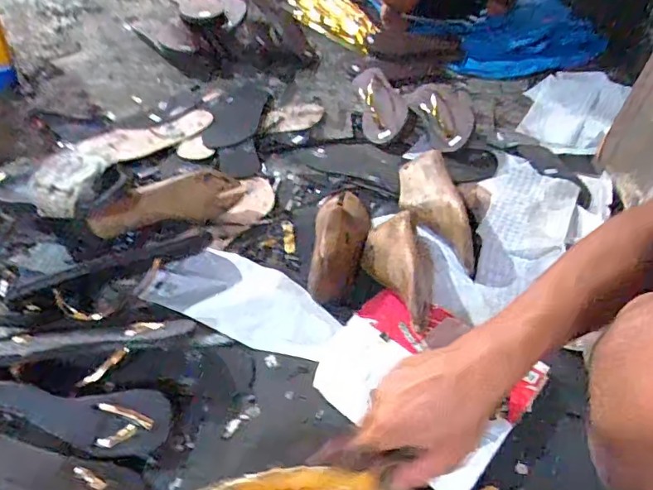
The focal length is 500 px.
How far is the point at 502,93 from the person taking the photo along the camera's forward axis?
1159 mm

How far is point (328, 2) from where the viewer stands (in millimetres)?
1444

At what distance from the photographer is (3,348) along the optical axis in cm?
53.6

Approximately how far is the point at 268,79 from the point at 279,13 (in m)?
0.287

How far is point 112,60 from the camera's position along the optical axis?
3.686ft

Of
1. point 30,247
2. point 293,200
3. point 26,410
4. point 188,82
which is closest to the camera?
point 26,410

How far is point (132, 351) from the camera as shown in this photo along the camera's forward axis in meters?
0.555

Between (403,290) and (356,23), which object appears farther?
(356,23)

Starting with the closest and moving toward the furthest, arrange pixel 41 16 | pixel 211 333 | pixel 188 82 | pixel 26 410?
pixel 26 410 < pixel 211 333 < pixel 188 82 < pixel 41 16

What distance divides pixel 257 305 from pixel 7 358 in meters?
0.283

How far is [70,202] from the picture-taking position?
0.679 m

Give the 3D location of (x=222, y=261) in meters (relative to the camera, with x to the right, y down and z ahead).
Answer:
(-0.150, 0.023, 0.714)

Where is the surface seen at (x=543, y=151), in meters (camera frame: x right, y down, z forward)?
(0.426, -0.183, 0.975)

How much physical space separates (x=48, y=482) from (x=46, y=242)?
0.387m

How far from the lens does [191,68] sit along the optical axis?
1.117m

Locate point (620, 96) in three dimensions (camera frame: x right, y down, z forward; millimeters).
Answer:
(663, -336, 1119)

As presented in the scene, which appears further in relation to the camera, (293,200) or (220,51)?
(220,51)

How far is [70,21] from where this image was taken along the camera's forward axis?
4.293ft

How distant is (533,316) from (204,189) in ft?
1.779

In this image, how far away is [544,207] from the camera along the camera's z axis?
2.693 feet

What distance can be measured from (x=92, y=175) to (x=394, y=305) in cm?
45.5

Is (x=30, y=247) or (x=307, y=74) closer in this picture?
(x=30, y=247)

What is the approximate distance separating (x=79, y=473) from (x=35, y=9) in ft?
4.401
